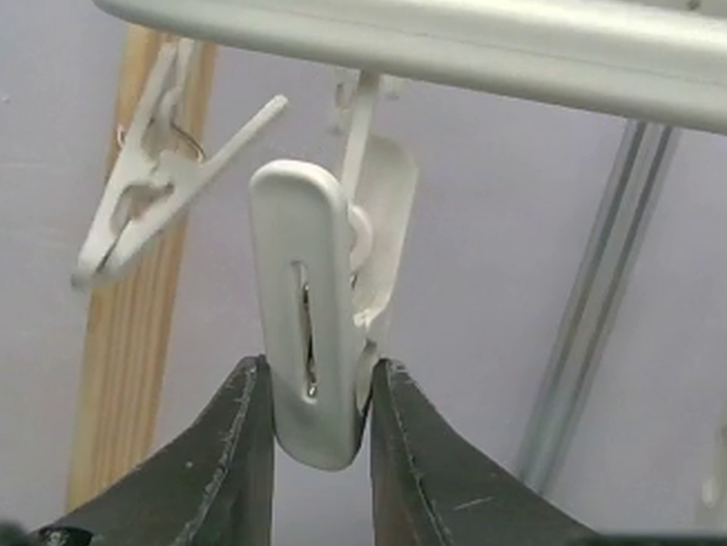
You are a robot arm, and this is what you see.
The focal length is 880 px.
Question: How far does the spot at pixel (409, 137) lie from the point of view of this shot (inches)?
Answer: 24.7 in

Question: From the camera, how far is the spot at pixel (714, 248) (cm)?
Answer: 69.6 cm

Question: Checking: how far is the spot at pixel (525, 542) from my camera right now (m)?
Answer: 0.074 m

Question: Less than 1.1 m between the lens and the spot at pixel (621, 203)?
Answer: yes

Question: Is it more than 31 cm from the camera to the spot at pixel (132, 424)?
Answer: yes

